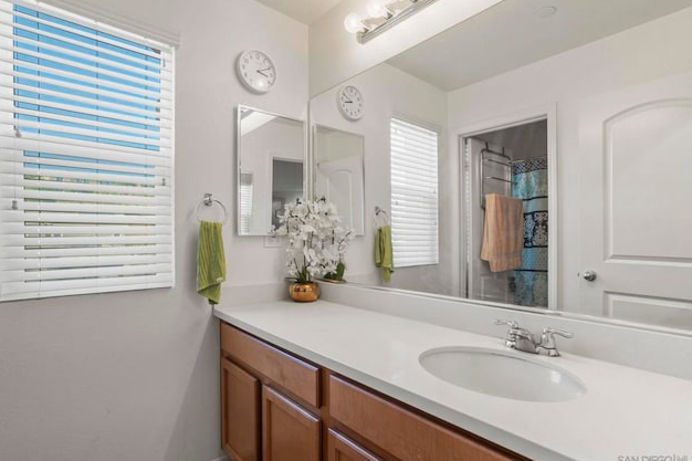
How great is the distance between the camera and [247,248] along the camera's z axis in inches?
76.7

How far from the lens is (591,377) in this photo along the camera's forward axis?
93 centimetres

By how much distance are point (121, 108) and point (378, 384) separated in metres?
1.55

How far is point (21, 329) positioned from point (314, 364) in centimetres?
114

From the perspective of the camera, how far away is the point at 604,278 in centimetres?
111

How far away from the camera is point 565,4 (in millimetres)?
1161

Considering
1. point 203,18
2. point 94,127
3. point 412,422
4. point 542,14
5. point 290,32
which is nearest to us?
point 412,422

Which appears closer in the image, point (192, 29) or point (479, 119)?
point (479, 119)

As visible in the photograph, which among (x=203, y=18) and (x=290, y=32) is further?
(x=290, y=32)

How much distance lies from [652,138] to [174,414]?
2119 millimetres

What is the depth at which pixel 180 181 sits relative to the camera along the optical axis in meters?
1.74

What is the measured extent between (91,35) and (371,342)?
5.55 ft

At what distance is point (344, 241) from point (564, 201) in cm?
110

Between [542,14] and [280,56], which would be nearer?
[542,14]

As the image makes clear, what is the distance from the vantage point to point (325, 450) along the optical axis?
1.15 metres

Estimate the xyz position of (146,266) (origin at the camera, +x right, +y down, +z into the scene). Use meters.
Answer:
(-0.90, 0.16, 1.65)

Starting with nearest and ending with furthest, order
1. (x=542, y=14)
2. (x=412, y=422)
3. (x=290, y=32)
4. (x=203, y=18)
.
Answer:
(x=412, y=422) < (x=542, y=14) < (x=203, y=18) < (x=290, y=32)

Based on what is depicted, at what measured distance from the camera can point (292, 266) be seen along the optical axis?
6.81 feet

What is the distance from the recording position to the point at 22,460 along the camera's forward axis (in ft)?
4.51

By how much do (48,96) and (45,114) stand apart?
76 mm

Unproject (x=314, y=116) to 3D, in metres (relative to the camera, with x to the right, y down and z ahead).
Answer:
(-0.19, -0.68, 2.20)

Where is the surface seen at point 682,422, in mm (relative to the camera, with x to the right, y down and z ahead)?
(650, 371, 702)

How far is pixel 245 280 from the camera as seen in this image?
6.36 feet
